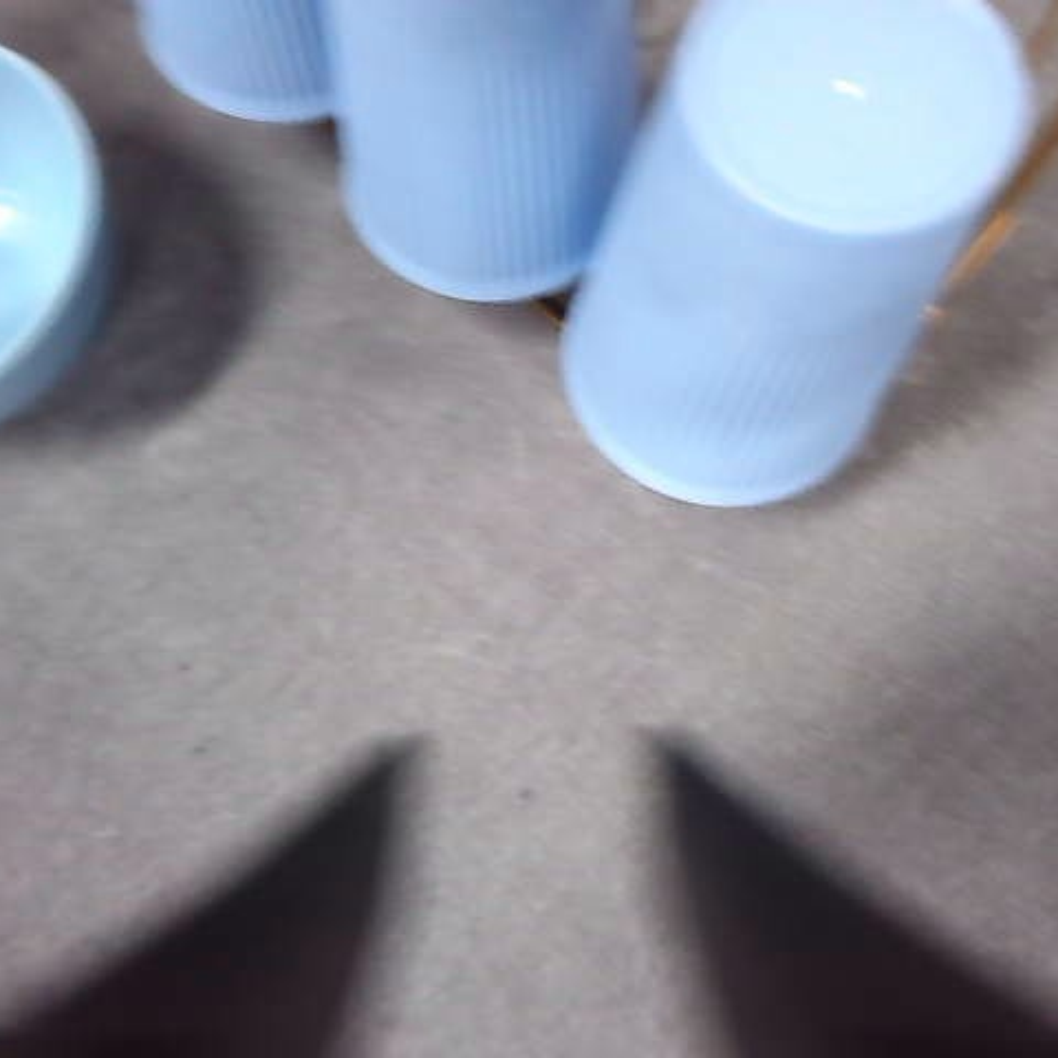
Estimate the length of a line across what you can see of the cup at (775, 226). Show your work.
True size ≈ 6.2 cm
Edge pixels: (629, 163), (932, 294)
Apparent size = √((932 - 629)² + (294 - 163)²) = 330 px
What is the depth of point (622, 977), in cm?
26.7
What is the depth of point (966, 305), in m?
0.310
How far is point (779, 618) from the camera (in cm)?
28.9
